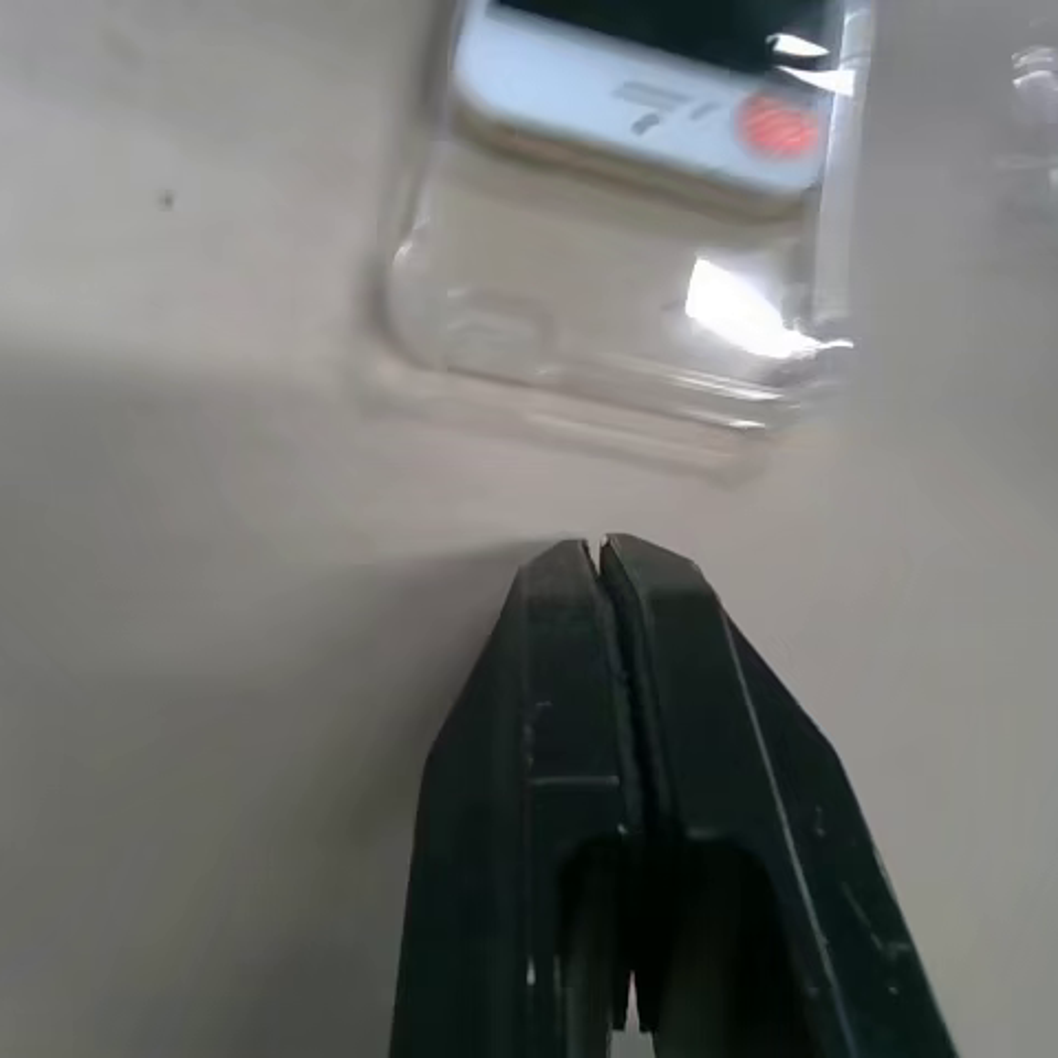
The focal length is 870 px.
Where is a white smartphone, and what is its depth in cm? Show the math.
Position in the image: (691, 89)
Edges: (457, 100), (832, 100)
Size in the image = 832 - 457 = 375 px
Actual size ≈ 5.5 cm
Distance = focal length · actual size / size in the image = 870 · 5.5 / 375 = 12.8 cm
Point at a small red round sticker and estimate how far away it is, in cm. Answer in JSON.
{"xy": [779, 131], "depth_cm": 12.2}
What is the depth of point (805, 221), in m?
0.119
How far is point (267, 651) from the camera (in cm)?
9.5
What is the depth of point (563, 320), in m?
0.112
